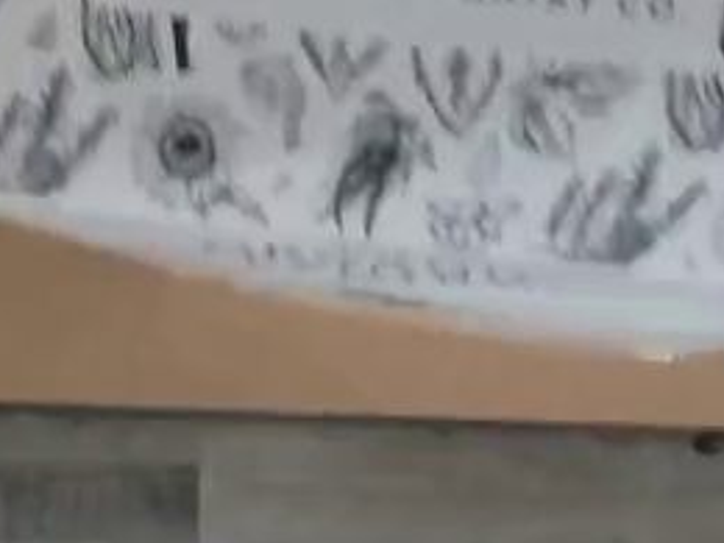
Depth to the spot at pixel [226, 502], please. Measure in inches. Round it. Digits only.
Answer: 18
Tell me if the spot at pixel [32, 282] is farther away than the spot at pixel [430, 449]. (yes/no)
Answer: No
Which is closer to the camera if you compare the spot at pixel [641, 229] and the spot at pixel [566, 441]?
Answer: spot at pixel [641, 229]
